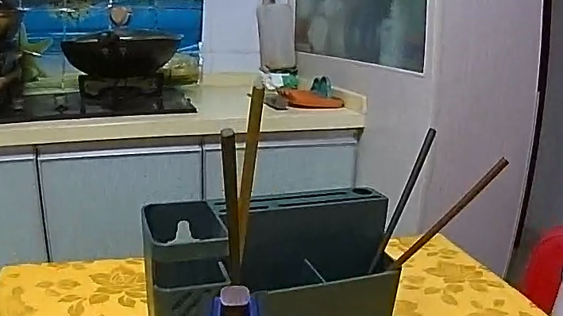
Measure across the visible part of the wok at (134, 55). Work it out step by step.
True size ≈ 28.0 cm
Endpoints: (64, 55), (173, 55)
Apparent size = 173 − 64 = 109 px
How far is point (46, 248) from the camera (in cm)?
106.4
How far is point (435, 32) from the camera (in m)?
0.83
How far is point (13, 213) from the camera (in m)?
1.02
